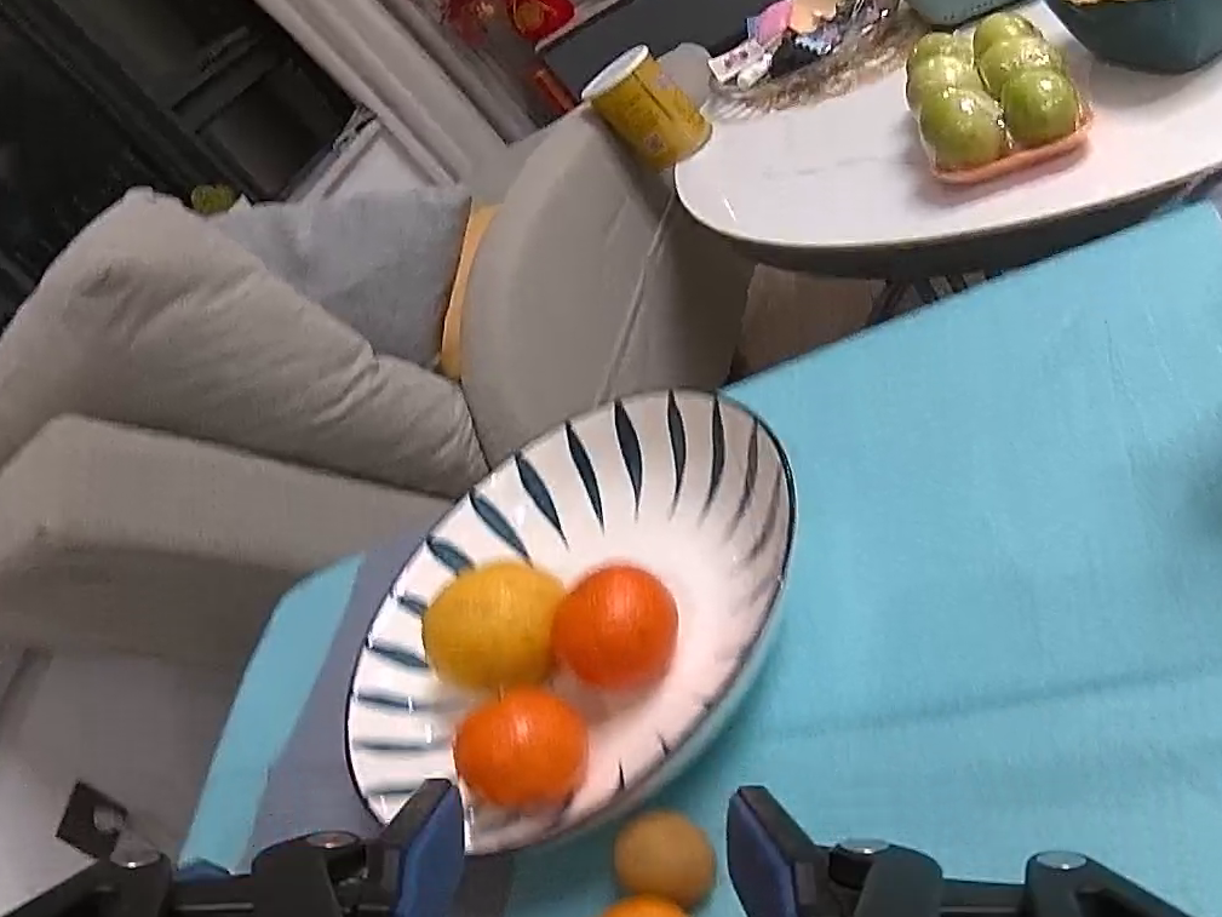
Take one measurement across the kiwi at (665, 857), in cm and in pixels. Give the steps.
Actual size ≈ 2.3 cm
Opposite edges: (654, 897), (678, 812)
Size in pixels = √((678 - 654)² + (897 - 812)²) = 88 px
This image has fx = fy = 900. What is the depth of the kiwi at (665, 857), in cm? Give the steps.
Distance = focal length × actual size / size in pixels = 900 × 2.3 / 88 = 23.5 cm
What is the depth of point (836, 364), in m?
0.327
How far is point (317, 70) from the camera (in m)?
1.969
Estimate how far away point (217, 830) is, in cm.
39.5
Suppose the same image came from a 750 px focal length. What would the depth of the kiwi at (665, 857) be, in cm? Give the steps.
Distance = focal length × actual size / size in pixels = 750 × 2.3 / 88 = 19.6 cm
